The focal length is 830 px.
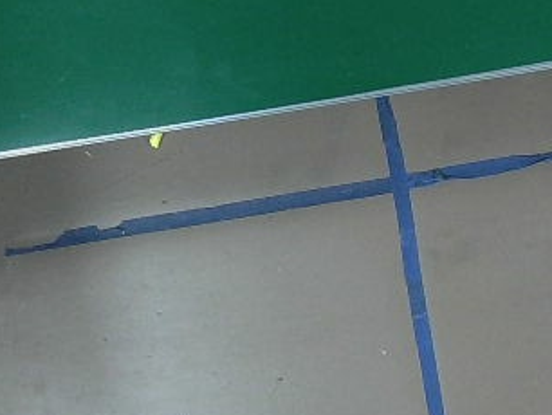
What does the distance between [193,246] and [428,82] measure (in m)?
0.18

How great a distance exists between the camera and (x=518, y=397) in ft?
1.68

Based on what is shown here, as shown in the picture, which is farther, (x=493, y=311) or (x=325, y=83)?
(x=493, y=311)

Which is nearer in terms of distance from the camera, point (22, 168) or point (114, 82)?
point (114, 82)

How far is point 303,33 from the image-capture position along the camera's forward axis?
0.45m

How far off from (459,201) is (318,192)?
0.09 m

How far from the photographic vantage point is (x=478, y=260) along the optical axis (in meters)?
0.51

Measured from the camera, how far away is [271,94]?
0.45 meters

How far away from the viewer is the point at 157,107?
0.46 m

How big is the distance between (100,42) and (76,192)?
11.5cm

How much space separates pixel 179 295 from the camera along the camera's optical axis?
0.53 metres

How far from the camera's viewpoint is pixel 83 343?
21.24 inches

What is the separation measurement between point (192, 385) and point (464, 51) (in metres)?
0.27

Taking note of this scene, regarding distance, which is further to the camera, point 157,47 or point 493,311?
point 493,311

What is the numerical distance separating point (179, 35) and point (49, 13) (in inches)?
2.75

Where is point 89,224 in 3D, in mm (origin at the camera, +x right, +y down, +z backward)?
(-115, 11, -537)

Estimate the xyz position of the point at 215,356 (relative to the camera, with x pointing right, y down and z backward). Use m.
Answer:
(-0.037, 0.094, -0.531)

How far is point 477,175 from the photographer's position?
512 mm

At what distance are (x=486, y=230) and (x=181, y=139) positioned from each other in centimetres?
19.9

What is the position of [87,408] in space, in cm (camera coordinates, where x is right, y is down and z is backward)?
(-11.7, 12.6, -54.0)

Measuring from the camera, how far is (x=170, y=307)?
0.53 m
